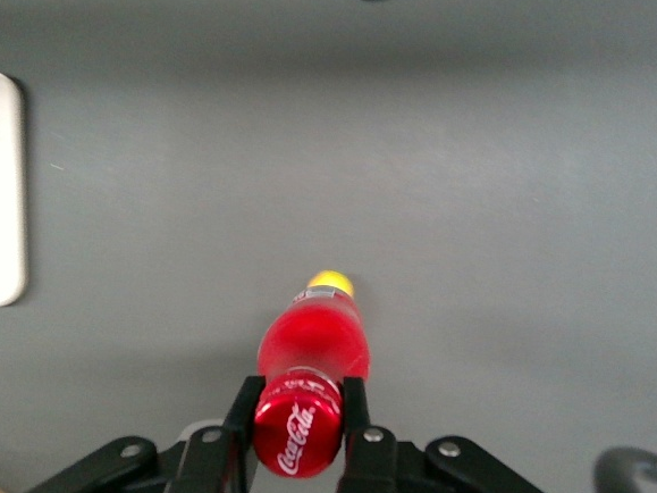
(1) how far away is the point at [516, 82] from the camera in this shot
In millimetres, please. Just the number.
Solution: 451
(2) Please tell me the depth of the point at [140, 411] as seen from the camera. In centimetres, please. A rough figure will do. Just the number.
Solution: 48
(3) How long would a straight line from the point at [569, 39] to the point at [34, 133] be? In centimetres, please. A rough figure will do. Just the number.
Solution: 58
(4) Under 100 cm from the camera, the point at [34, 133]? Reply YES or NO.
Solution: YES
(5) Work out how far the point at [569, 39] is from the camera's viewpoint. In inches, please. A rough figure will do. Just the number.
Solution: 18
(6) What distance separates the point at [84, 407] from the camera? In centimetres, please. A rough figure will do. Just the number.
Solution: 49
